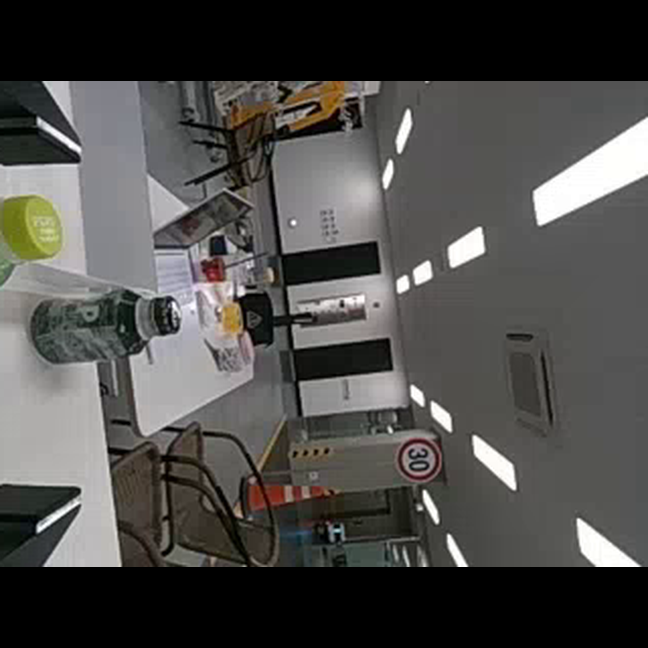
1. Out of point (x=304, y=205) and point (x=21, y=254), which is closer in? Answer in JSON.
{"result": "point (x=21, y=254)"}
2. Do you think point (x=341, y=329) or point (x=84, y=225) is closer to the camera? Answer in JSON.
{"result": "point (x=84, y=225)"}
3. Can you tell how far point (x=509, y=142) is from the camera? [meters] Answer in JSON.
{"result_m": 3.42}
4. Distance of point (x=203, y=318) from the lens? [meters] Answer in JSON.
{"result_m": 1.30}
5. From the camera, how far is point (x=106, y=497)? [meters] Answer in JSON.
{"result_m": 0.49}
